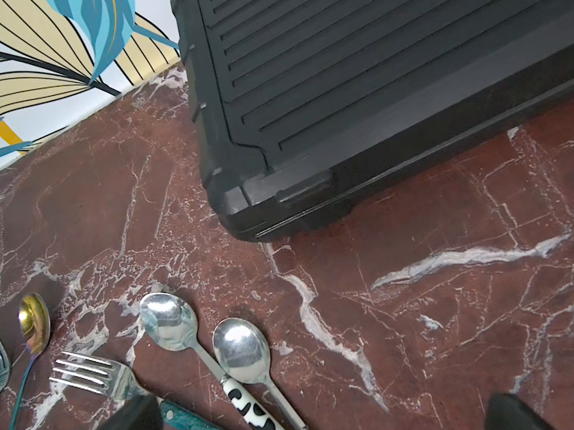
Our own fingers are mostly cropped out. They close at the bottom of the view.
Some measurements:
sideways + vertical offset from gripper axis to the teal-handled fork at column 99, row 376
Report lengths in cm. left: 19.2 centimeters and down: 16.4 centimeters
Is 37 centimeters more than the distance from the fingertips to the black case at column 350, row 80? yes
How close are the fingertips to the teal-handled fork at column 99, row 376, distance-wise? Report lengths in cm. 29.1 centimeters
